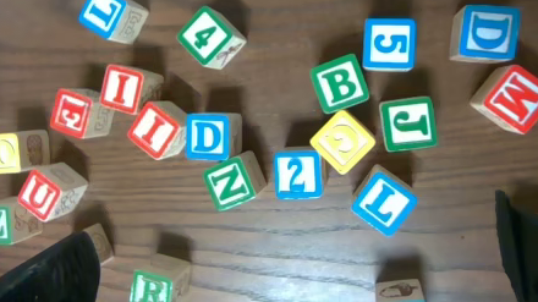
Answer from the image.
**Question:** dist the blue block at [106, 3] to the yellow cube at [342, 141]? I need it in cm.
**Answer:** Somewhere around 18.9 cm.

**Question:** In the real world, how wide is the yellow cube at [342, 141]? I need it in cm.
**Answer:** 3.0 cm

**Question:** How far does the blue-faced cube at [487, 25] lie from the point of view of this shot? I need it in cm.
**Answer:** 22.9 cm, roughly.

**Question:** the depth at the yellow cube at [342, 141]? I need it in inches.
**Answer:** Approximately 9.7 in.

